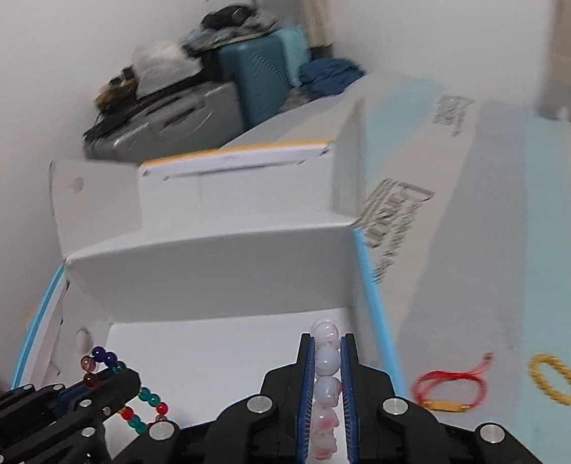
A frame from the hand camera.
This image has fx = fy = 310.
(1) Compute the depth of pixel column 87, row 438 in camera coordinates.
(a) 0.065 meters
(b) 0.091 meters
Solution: b
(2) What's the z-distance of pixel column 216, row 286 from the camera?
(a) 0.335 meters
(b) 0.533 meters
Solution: a
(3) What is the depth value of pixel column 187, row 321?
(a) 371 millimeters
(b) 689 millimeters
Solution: a
